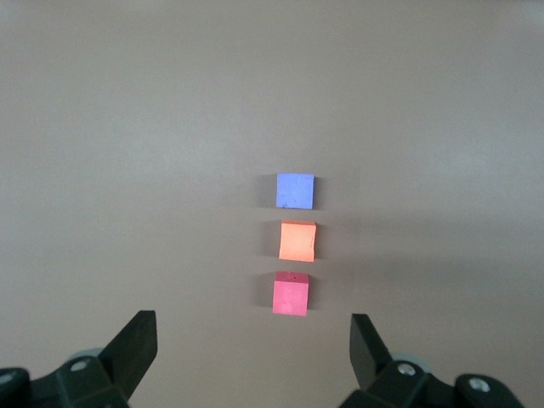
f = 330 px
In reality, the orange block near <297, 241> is 0.060m wide.
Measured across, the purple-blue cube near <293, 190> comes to 0.063m.
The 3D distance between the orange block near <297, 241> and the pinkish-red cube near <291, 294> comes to 0.094m.
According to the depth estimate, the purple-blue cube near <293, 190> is 0.561m from the camera.
